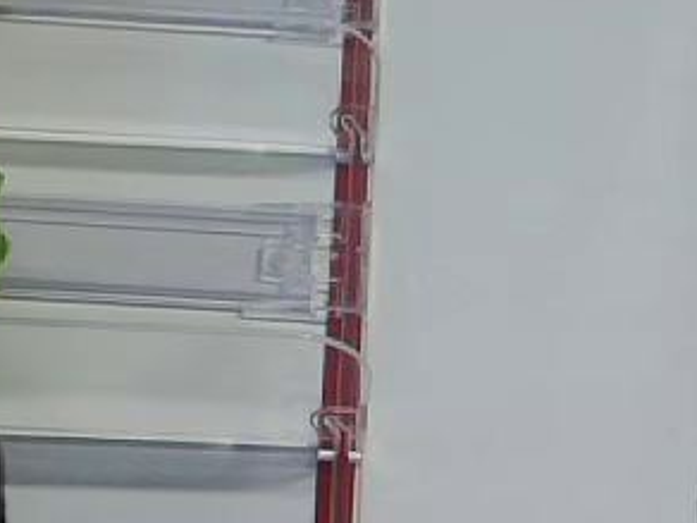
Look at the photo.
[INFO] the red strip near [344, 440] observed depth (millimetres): 317
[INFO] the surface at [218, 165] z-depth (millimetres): 372
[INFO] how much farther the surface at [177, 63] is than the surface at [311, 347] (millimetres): 66
